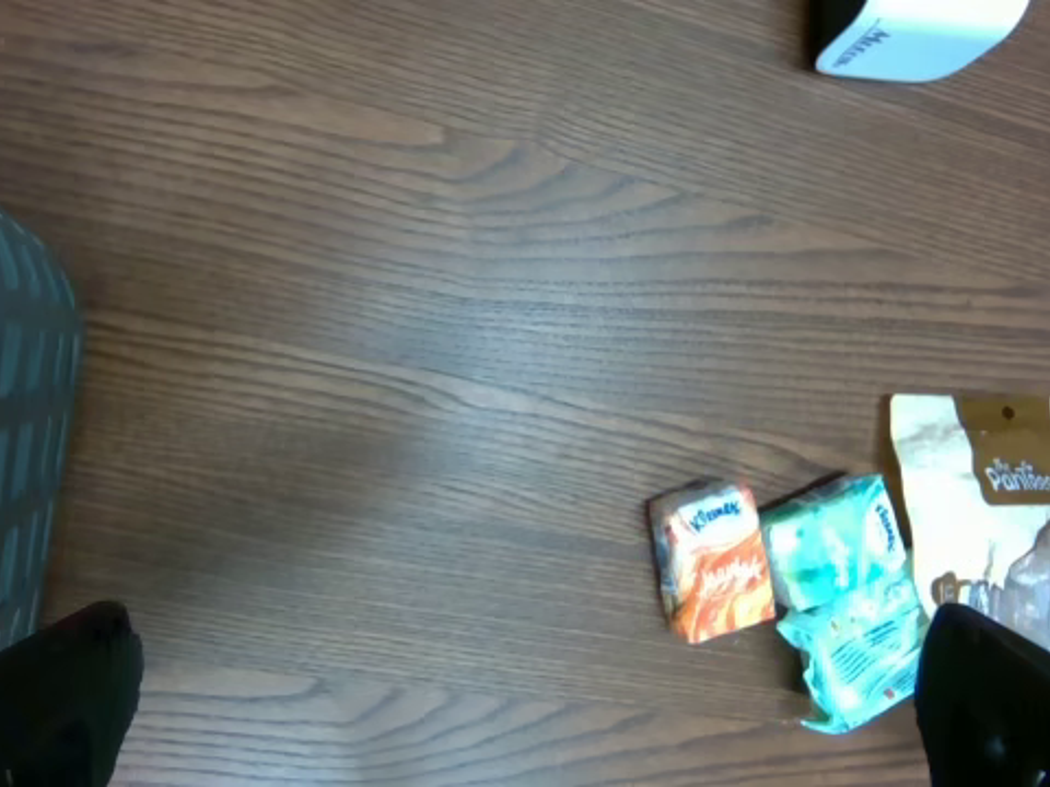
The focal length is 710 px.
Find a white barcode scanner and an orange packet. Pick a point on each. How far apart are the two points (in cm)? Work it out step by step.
White barcode scanner: at (884, 40), depth ≈ 36.6 cm
Orange packet: at (709, 554), depth ≈ 36.2 cm
Difference across the image ≈ 28.2 cm
Depth difference = 36.6 - 36.2 = 0.4 cm
Straight-line distance = sqrt(difference across the image^2 + depth difference^2) = sqrt(28.2^2 + 0.4^2) = 28.2 cm
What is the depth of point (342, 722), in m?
0.359
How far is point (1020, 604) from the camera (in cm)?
40.3
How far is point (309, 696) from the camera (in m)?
0.355
